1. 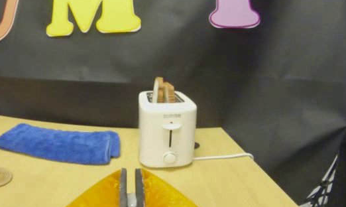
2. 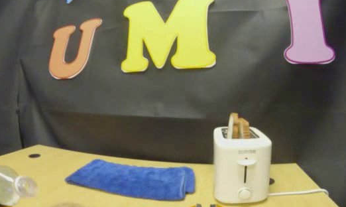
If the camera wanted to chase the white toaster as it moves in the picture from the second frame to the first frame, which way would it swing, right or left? left
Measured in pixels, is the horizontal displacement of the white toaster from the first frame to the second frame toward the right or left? right
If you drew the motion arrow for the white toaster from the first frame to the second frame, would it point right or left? right
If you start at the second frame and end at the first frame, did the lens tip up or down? down
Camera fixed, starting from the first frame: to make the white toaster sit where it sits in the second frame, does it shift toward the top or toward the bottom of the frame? toward the bottom
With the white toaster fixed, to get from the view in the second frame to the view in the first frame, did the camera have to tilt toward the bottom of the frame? yes
